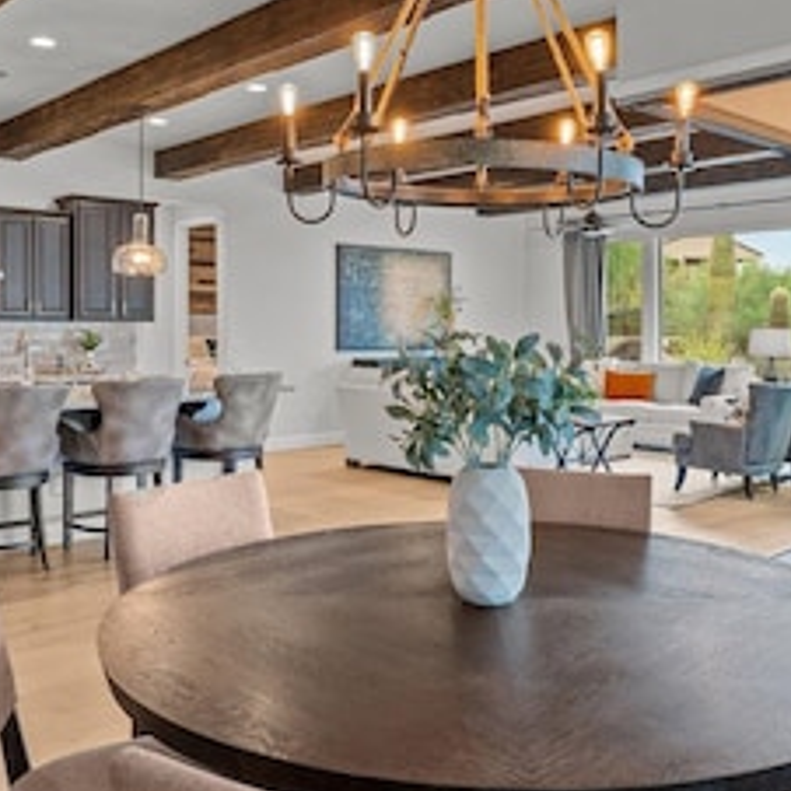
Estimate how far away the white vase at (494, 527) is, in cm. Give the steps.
Edges: (489, 465), (489, 608)
Physical size ≈ 25.9 cm
Apparent size = 608 − 465 = 143 px
Focal length ≈ 990 px
Depth = focal length × physical size / apparent size = 990 × 25.9 / 143 = 179.3 cm
